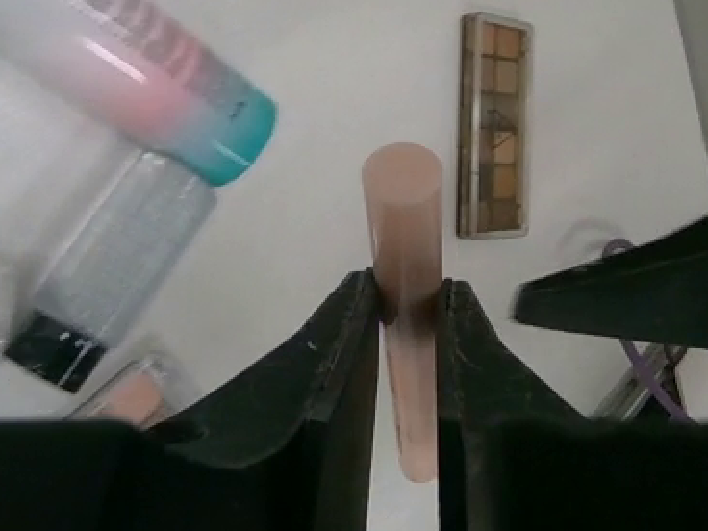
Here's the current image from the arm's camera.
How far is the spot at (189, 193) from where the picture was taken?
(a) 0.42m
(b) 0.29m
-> (b) 0.29m
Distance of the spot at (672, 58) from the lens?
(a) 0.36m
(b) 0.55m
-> (b) 0.55m
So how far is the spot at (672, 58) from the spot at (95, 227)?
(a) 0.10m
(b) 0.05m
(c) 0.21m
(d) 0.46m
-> (d) 0.46m
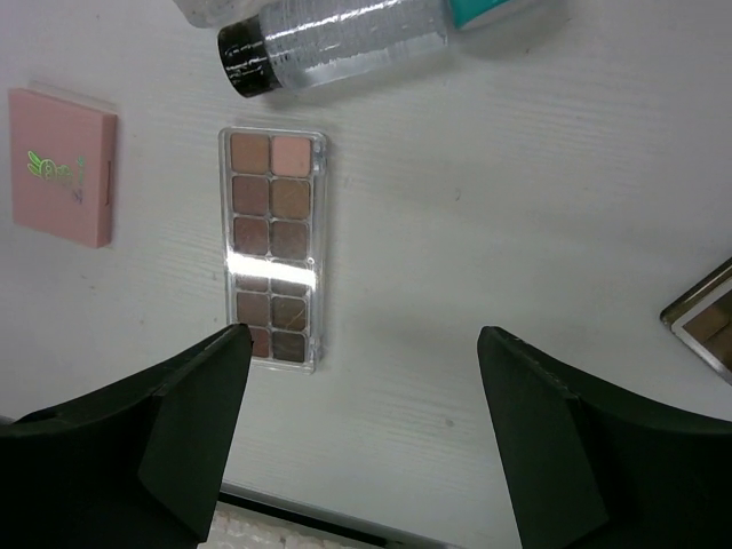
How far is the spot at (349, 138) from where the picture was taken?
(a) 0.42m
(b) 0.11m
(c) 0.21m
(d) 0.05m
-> (c) 0.21m
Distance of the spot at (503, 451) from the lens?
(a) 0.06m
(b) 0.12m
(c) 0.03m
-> (b) 0.12m
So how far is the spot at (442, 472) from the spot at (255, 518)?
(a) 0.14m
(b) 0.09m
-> (a) 0.14m
